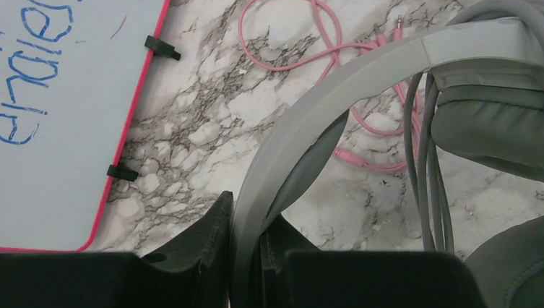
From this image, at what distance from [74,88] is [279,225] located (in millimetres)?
318

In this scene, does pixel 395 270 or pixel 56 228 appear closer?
pixel 395 270

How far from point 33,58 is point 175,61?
14.3 centimetres

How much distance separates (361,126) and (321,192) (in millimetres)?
81

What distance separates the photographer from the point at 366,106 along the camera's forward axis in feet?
1.076

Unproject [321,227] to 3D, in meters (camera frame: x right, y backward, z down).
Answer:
(0.051, -0.331, 0.078)

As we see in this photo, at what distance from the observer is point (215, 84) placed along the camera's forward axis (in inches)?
14.35

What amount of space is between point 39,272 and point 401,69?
95mm

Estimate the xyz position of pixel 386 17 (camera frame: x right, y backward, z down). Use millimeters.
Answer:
(118, -329, -142)

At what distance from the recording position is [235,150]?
35.5 centimetres

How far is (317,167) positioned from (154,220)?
32.4cm

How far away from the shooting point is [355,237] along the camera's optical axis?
323 millimetres

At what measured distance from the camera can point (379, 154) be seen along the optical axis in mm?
323

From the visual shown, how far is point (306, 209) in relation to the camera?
33.5 cm

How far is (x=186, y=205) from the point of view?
36.4 centimetres

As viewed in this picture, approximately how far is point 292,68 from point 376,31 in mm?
94

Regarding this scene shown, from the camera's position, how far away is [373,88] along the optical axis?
3.65 inches

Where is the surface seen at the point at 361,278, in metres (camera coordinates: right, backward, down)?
(0.009, -0.033, 0.013)

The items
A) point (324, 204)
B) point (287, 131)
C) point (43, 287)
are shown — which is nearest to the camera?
point (43, 287)

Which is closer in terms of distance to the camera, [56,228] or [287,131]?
[287,131]

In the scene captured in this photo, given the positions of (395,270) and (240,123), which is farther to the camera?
(240,123)

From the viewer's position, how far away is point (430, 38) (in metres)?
0.092

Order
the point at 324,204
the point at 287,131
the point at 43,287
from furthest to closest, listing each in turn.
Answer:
the point at 324,204
the point at 287,131
the point at 43,287
